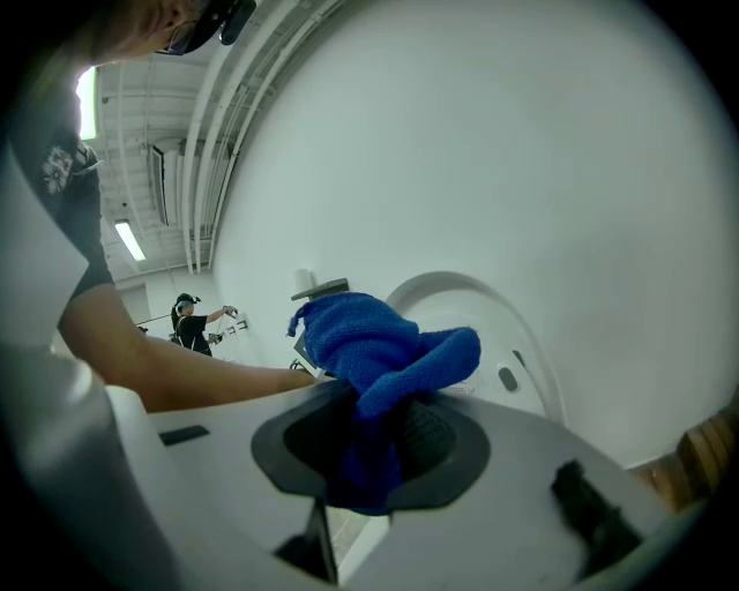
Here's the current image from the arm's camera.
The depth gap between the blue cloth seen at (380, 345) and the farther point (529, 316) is 22.7 cm.
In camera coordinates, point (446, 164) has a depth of 36.1 cm.
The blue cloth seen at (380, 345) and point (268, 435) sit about 6.9 cm from each other.
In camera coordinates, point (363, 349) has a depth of 9.6 cm.
